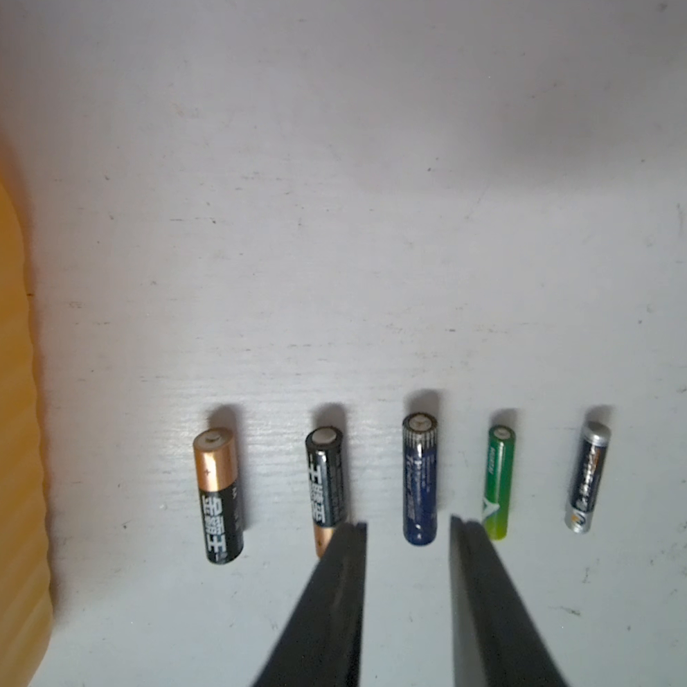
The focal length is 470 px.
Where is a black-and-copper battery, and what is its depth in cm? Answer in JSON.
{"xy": [215, 444], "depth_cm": 16.7}
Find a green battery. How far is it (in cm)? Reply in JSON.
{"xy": [501, 435], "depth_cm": 17.4}
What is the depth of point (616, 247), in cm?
16.2
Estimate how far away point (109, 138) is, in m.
0.146
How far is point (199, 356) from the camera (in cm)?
16.8
